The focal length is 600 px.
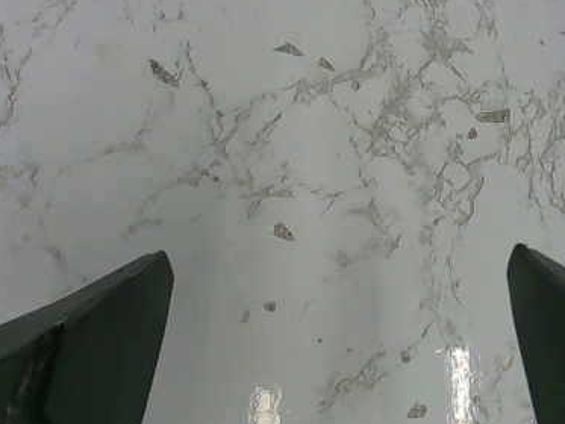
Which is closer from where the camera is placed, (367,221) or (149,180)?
(149,180)

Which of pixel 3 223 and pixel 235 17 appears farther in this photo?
pixel 235 17

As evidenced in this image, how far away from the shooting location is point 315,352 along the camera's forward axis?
0.263 metres

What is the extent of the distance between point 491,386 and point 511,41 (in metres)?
0.203

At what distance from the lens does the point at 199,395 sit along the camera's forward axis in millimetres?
243

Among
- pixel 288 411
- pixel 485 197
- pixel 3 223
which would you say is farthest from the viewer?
pixel 485 197

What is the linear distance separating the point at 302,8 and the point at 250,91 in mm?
57

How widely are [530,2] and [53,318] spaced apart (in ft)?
1.172

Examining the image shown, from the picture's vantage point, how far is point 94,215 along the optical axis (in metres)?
0.245

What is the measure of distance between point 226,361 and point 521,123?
0.708 feet

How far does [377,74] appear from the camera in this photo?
12.06 inches

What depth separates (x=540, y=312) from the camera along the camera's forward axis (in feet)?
0.400

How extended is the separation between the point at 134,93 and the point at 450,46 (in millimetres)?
179

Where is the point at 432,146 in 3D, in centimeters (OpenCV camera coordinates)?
(8.0, -3.5, 30.9)

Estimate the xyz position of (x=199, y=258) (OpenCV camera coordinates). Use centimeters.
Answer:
(-3.4, 1.9, 25.5)

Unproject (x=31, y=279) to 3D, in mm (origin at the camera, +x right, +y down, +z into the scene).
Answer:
(-93, 25, 232)

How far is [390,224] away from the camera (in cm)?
29.0

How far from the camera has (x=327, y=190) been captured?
282mm

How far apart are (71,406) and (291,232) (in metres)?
0.177

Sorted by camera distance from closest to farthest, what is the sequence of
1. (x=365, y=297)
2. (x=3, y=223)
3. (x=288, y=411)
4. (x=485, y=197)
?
(x=3, y=223)
(x=288, y=411)
(x=365, y=297)
(x=485, y=197)

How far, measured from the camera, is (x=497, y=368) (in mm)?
293

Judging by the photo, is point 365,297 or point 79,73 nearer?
point 79,73

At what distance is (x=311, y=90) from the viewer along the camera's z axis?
0.955 ft
